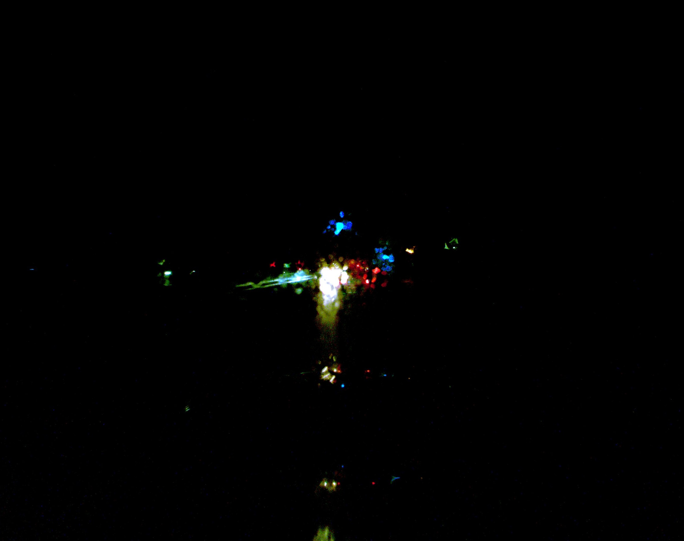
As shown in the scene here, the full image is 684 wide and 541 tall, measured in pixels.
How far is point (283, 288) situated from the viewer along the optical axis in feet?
153

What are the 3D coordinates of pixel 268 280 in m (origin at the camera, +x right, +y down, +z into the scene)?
(-14.13, 1.97, 45.97)

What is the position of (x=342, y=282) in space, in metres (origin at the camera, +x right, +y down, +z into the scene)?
(-0.20, 0.65, 12.62)

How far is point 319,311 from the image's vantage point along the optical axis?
9286mm

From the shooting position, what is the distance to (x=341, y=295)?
41.5 ft

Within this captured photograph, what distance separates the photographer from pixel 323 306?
10852 mm

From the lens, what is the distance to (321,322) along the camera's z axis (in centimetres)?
756

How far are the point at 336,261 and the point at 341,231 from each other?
35.3 feet

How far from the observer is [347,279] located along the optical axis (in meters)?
12.6

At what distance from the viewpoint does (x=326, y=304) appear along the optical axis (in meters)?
11.1

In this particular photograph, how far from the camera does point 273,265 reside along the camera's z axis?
46232mm

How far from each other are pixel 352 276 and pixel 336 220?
11309 millimetres

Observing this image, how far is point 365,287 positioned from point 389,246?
11.2 m

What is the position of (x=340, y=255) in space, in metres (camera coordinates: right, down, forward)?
(-0.32, -0.64, 12.70)

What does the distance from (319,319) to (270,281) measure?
1581 inches

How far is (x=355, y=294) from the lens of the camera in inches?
494
